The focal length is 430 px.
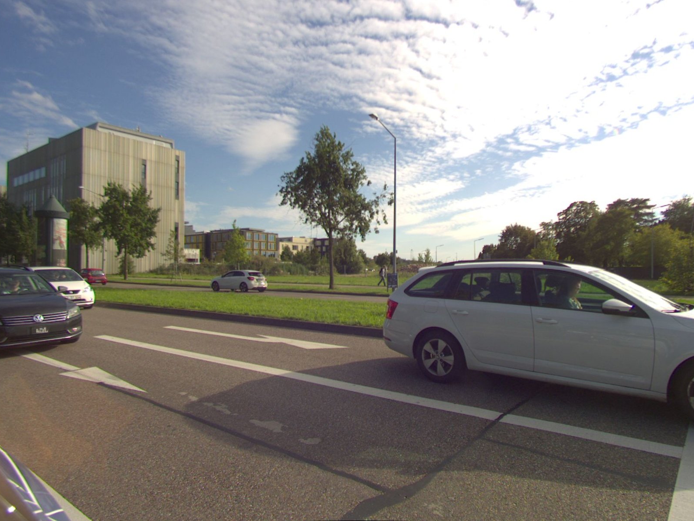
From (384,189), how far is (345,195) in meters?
3.27

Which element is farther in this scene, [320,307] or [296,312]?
[320,307]

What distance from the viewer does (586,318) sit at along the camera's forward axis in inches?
165

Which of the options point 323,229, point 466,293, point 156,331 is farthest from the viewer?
point 323,229

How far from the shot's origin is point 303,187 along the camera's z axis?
1111 inches

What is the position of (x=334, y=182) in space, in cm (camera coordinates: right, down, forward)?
(-77, -489, 2772)

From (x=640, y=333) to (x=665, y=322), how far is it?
0.24 m

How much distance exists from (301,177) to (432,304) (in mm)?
25343

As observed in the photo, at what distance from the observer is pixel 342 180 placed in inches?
1066

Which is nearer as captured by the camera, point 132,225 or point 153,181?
point 132,225

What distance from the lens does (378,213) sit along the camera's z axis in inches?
1172

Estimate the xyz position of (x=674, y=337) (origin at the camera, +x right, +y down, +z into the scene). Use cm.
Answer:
(289, 66, 372)

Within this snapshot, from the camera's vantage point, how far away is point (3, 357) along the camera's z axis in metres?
7.55

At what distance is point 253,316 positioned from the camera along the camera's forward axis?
36.7 feet

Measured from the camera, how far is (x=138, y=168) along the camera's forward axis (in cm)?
7893

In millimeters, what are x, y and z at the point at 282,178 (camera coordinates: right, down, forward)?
(-4155, -5112, 27945)

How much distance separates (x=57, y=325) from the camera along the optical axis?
30.1 feet

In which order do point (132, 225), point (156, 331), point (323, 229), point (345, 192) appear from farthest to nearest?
point (132, 225), point (323, 229), point (345, 192), point (156, 331)

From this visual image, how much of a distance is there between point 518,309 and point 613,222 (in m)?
82.6

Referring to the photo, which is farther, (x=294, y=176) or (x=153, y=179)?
(x=153, y=179)

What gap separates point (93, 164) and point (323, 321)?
254 ft

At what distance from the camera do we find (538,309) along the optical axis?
4.51 meters

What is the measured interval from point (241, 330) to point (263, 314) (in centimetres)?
109
